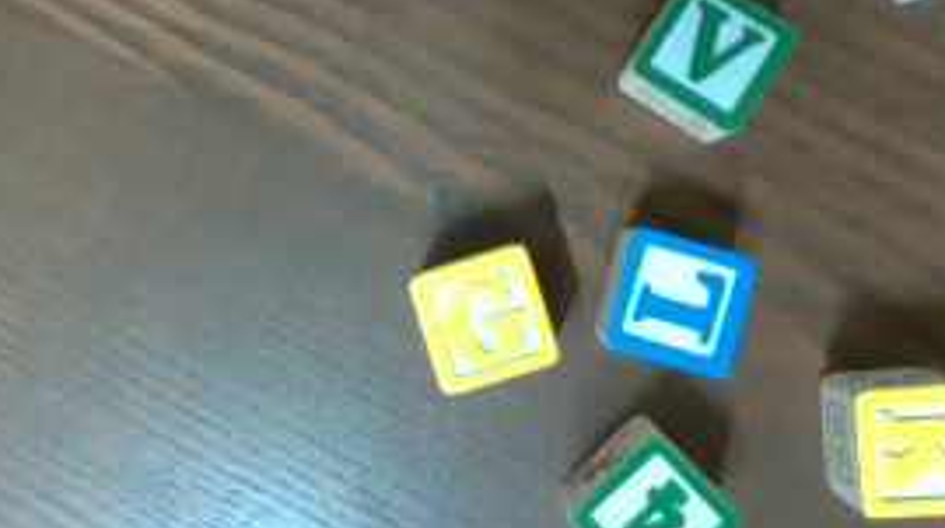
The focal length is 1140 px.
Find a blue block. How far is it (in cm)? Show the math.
Position in the image: (677, 295)
Edge pixels: (611, 285), (743, 320)
Span in pixels = sqrt((743 - 611)^2 + (320 - 285)^2) = 137 px
Actual span: about 3.2 cm
Distance from the camera = focal length * actual span / span in pixels = 1140 * 3.2 / 137 = 26.6 cm
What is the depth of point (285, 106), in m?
0.31
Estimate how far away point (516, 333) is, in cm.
27.5
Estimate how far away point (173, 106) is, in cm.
31.6
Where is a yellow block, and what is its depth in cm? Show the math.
Position in the image: (477, 295)
Edge pixels: (423, 338), (543, 301)
Span in pixels = sqrt((543 - 423)^2 + (338 - 301)^2) = 126 px
Actual span: about 3.0 cm
Distance from the camera = focal length * actual span / span in pixels = 1140 * 3.0 / 126 = 27.1 cm
